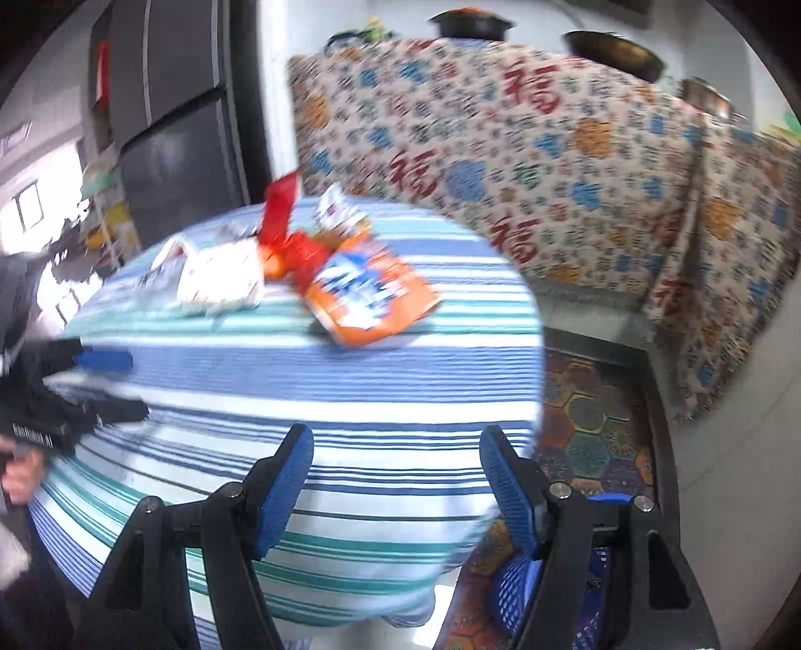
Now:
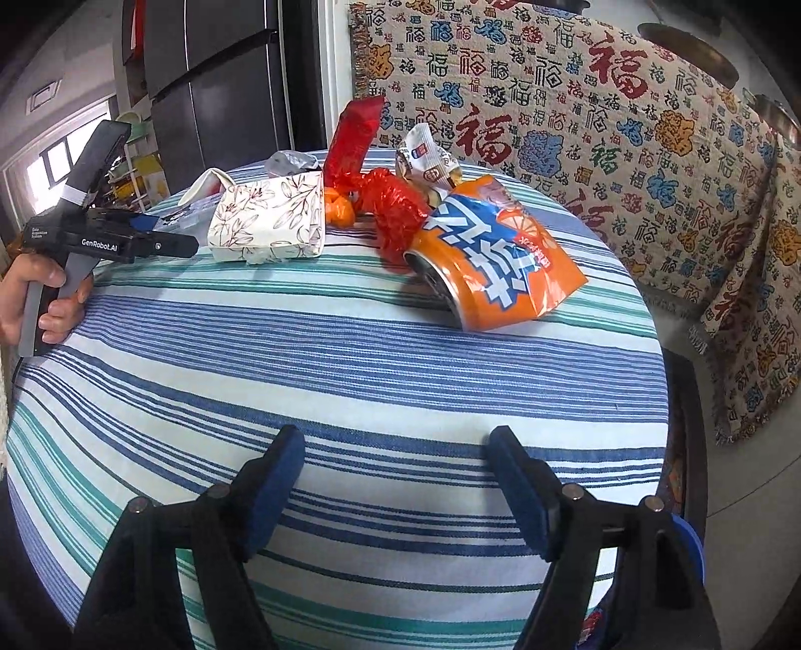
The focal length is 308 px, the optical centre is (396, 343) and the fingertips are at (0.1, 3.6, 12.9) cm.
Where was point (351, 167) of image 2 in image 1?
[278, 232]
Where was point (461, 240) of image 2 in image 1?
[335, 287]
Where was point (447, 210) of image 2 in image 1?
[328, 265]
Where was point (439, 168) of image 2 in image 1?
[342, 225]
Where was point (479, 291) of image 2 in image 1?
[344, 321]
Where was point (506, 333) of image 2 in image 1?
[385, 346]
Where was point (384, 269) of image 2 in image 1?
[302, 309]
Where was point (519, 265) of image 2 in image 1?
[380, 297]
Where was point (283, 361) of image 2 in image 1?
[229, 380]
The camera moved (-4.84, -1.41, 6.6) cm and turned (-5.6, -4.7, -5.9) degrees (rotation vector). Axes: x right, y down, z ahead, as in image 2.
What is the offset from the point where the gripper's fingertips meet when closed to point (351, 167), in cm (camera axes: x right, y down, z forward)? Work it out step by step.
Same point in image 1: (278, 232)
Lens distortion: too large to triangulate
Estimated depth: about 22.3 cm
Right of the camera: about -3.7 cm
Down from the camera: about -14.7 cm
From the fingertips = (right, down, depth) - fingertips = (-3.7, -14.7, 22.3) - (0.1, 3.6, 12.9) = (-3.8, -18.3, 9.4) cm
Would closing now pinch that exact spot? no
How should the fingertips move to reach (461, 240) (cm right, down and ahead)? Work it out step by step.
Same point in image 1: (335, 287)
Lens distortion: small
With the camera's turn undone = (335, 287) rotated by (5.6, 4.7, 5.9) degrees = (367, 251)
Parallax in x = 367 - 461 = -94 px
Pixels from centre = 367 - 396 = -29 px
Depth = (focal length * move right - pixels from centre * move ahead) / parallax = (308 * (-4.84) - (-29) * 6.6) / (-94) = (-1490.72 - (-191.4)) / (-94) = -1299.32 / (-94) = 13.8 cm
Right of the camera: about 3.1 cm
Down from the camera: about -4.9 cm
From the fingertips = (right, down, depth) - fingertips = (3.1, -4.9, 13.8) - (0.1, 3.6, 12.9) = (3.0, -8.5, 0.9) cm
Would closing now pinch that exact spot? no
